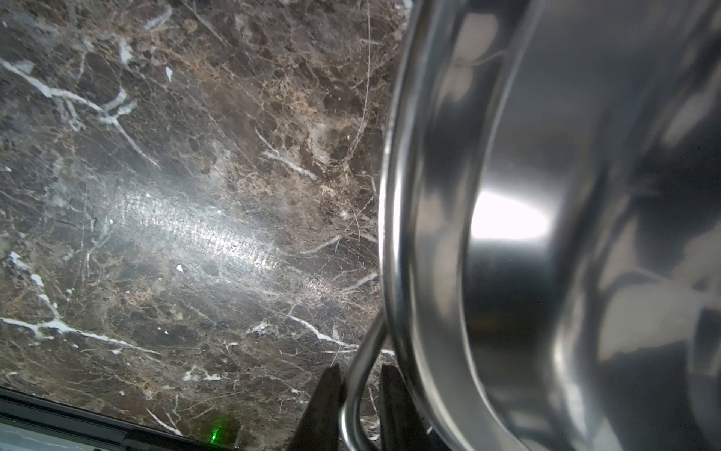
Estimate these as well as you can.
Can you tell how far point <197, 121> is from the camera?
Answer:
204 mm
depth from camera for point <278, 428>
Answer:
328 mm
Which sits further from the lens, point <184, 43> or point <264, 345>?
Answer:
point <264, 345>
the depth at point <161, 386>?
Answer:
297 mm
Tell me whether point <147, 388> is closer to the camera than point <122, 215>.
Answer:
no
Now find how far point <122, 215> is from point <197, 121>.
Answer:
110 mm
